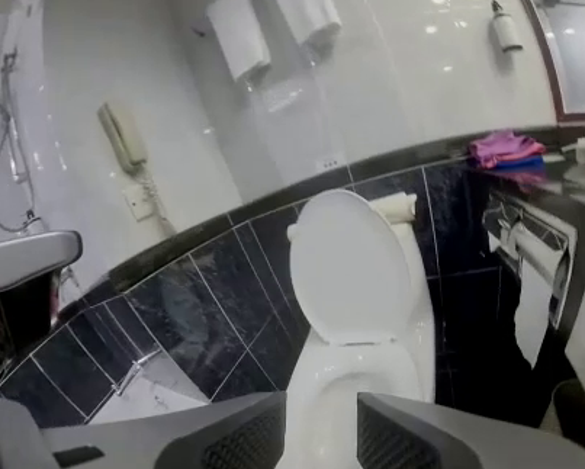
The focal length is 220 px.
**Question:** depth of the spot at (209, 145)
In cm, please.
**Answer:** 86.2 cm

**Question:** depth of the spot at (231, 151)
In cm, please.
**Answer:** 88.7 cm

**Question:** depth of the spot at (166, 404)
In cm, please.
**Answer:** 67.7 cm

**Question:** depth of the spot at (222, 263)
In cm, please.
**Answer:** 77.6 cm

